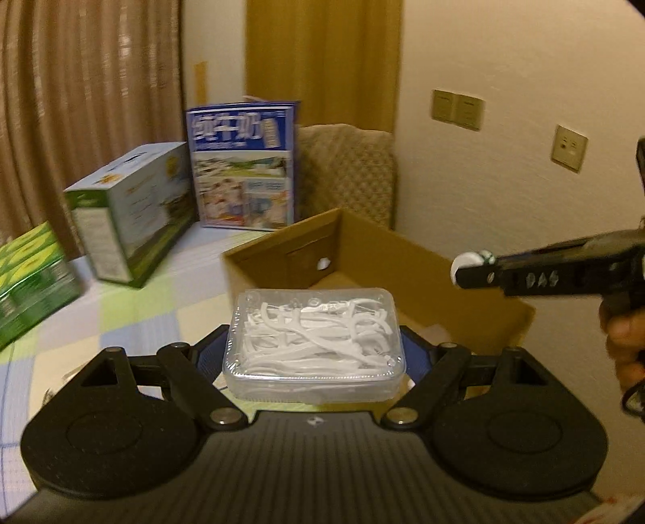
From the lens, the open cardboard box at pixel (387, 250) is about 17.3 in away.
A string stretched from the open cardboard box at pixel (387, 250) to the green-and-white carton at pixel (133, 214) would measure 16.9 in.
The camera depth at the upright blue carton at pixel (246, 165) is 22.9 in.
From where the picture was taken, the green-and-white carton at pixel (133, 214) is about 17.9 in away.
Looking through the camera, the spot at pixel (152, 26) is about 36.5 in away.
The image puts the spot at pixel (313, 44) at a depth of 24.4 in.
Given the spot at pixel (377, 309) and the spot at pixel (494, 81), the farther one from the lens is the spot at pixel (494, 81).
